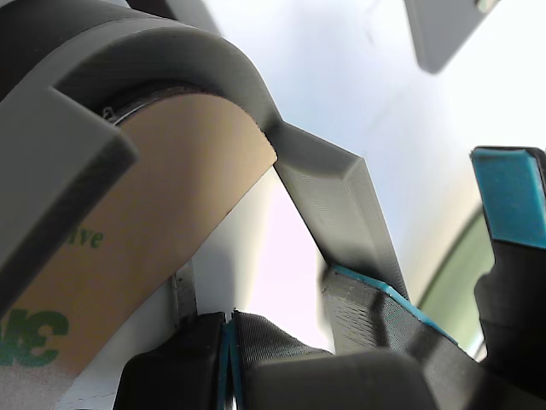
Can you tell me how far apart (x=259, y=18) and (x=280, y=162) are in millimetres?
135

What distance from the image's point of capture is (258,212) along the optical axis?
123 millimetres

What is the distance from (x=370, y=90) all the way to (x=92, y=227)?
249 millimetres

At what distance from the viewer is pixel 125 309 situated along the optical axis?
0.10 meters

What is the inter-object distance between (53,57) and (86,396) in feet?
0.22

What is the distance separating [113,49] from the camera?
86 mm

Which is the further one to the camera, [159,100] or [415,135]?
[415,135]

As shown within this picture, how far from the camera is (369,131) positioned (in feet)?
1.09

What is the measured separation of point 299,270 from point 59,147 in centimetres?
8.4

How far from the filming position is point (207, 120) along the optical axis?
9.9 cm

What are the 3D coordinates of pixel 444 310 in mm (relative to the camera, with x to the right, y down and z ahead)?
(148, 84, 516)

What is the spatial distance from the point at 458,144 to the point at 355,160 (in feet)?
1.14

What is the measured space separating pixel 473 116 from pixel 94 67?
39.7cm

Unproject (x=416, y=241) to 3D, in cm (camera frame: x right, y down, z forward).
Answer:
(10.6, 1.8, 45.6)

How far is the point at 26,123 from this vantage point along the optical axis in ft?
0.25

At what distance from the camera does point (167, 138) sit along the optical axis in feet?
0.31

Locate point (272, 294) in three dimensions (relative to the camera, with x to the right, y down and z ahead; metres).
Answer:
(-0.002, 0.018, 0.142)

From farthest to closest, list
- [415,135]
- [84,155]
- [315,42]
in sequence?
[415,135]
[315,42]
[84,155]

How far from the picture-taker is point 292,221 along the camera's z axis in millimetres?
133

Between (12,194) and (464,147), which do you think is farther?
(464,147)

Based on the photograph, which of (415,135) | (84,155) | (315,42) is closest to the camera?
(84,155)

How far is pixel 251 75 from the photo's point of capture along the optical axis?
0.11m
